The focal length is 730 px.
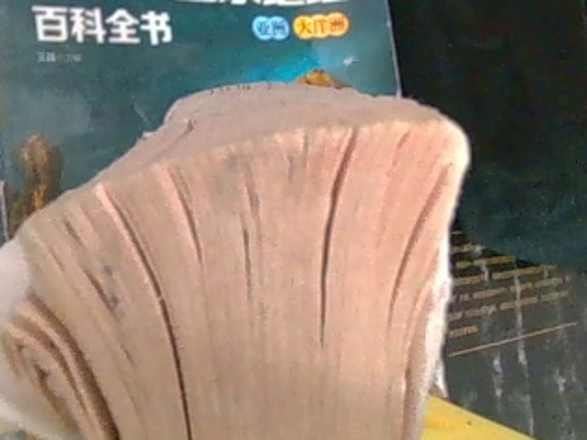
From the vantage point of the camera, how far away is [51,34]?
0.233 metres

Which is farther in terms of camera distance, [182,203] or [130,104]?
[130,104]

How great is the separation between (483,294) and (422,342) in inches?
12.12

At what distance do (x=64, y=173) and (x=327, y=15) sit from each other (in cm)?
12.7

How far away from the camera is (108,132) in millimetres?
243

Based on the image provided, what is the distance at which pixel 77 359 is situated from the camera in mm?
51

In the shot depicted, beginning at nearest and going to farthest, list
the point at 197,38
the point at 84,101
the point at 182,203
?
1. the point at 182,203
2. the point at 84,101
3. the point at 197,38

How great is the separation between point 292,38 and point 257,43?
0.054 feet

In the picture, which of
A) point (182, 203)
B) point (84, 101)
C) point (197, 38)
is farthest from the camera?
point (197, 38)

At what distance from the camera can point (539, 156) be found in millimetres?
273

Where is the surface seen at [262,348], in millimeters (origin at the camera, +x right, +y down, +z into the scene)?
(-2, 9, 51)

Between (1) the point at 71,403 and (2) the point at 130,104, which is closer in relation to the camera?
(1) the point at 71,403

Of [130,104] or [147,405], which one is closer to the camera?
[147,405]

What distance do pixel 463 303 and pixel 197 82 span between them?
16.2cm

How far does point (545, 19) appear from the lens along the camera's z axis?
0.247 metres

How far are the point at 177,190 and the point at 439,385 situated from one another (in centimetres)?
29.6

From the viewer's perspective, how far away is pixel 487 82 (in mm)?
275

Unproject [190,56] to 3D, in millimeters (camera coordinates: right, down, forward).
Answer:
(-38, -60, 264)

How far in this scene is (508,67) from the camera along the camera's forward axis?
0.266m

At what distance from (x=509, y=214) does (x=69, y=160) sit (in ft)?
0.592

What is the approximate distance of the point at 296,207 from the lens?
49 millimetres

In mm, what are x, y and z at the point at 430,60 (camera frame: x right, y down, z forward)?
(55, -64, 291)

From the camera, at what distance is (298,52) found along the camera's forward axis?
0.950 ft
